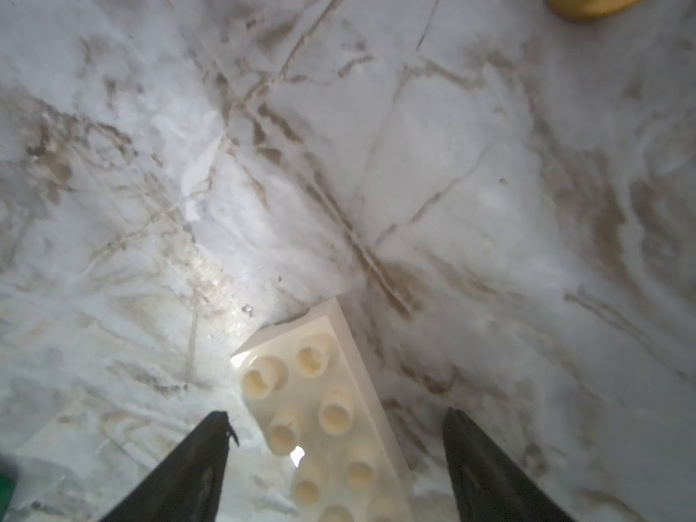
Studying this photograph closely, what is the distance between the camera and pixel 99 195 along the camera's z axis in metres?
0.100

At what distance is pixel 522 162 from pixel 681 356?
71mm

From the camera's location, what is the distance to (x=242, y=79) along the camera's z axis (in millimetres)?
90

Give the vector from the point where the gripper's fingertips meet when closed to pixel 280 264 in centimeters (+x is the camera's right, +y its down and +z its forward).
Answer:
(-2.0, -4.9, 0.1)

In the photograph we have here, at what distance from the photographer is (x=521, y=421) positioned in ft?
0.316

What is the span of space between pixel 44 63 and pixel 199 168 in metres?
0.064

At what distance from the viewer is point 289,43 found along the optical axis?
88mm

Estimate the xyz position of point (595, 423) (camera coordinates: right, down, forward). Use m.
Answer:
(0.077, 0.047, 0.094)

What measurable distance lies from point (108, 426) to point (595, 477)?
0.570ft

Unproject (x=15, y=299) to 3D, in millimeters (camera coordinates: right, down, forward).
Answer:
(-128, 14, 108)

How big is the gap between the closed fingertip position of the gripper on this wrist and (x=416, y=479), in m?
0.034

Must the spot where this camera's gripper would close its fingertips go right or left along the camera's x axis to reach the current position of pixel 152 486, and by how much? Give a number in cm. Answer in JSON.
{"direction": "left", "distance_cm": 4.0}

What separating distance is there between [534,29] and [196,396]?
0.501ft

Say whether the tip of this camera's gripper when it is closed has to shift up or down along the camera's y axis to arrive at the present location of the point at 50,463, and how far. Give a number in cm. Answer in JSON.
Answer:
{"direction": "down", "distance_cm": 2.8}

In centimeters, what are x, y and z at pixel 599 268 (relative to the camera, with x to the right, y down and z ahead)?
(7.4, 0.2, 8.8)

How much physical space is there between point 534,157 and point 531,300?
39 millimetres

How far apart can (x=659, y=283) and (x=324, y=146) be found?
0.105 metres

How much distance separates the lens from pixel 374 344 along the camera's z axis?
0.320 ft

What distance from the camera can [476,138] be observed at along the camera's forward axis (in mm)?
87

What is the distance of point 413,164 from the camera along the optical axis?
89 millimetres

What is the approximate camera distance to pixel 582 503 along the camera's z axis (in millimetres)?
98

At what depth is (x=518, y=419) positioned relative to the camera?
0.096 m
